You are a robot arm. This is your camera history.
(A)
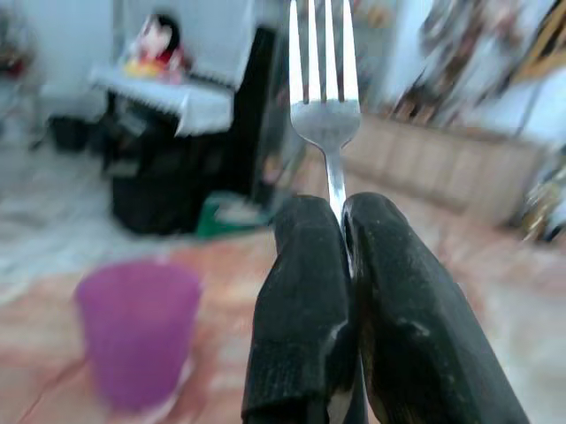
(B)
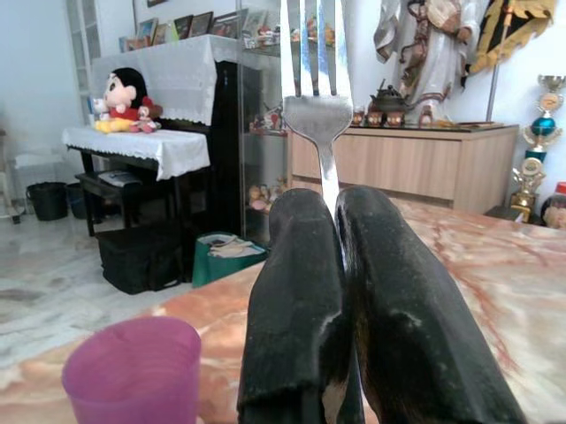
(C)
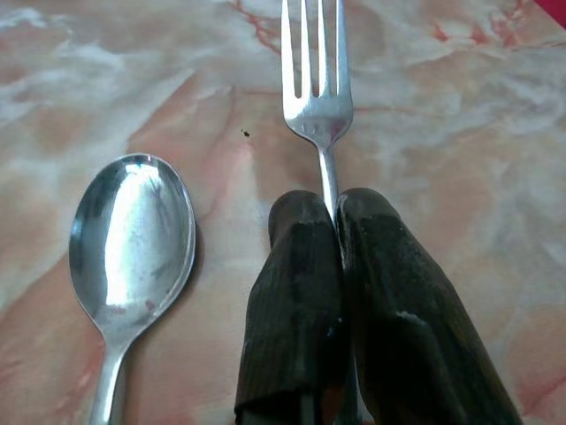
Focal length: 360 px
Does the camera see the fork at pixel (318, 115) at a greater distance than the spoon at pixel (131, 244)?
yes

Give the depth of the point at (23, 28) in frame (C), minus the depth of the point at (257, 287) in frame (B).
5.0 in

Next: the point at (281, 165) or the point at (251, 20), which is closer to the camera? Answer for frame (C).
the point at (281, 165)

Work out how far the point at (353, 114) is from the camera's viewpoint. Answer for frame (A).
approx. 4.7 in

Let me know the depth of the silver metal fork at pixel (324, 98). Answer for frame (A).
approx. 4.7 in

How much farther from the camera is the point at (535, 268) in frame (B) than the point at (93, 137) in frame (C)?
17.2 in

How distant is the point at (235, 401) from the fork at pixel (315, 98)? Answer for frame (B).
approx. 10.1 in

